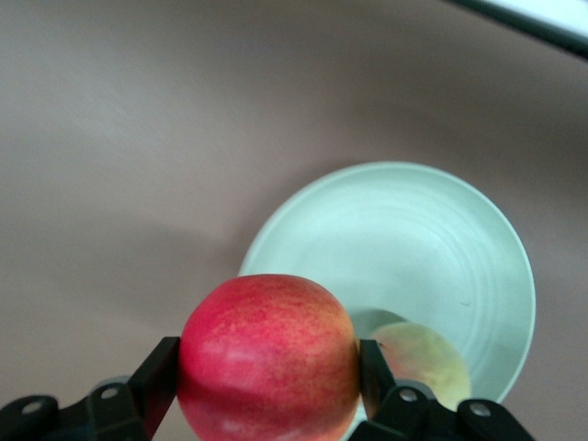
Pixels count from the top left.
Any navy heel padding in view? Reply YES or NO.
NO
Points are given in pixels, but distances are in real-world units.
I'd like to know the distance between the spot at pixel (565, 28) and the spot at pixel (389, 174). Tell me briefly.
They're about 190 millimeters apart.
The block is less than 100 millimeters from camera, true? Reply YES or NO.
I can't spot any block.
